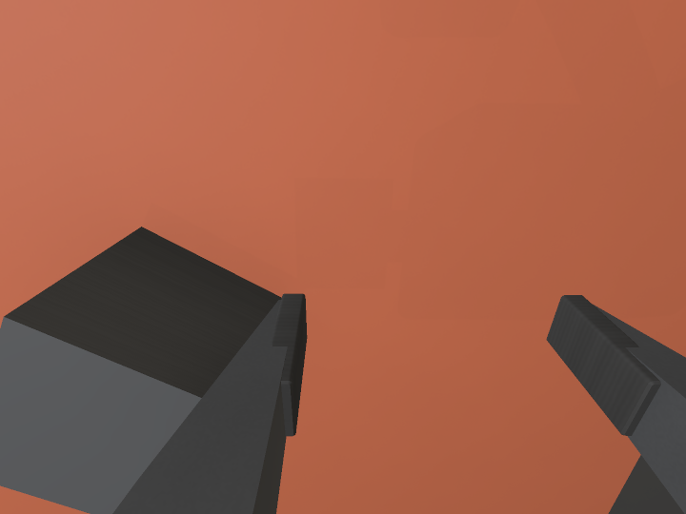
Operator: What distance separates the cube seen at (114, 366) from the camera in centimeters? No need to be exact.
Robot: 8 centimeters
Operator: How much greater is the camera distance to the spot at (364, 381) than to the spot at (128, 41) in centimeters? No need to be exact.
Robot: 5 centimeters
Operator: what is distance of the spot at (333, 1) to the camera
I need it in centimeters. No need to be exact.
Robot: 10 centimeters
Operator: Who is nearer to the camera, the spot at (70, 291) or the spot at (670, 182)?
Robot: The spot at (70, 291)
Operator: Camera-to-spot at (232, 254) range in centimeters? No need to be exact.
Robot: 13 centimeters
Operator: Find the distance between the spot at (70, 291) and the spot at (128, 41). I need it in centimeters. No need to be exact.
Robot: 7 centimeters
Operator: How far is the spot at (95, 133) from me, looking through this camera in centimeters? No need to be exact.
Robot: 12 centimeters
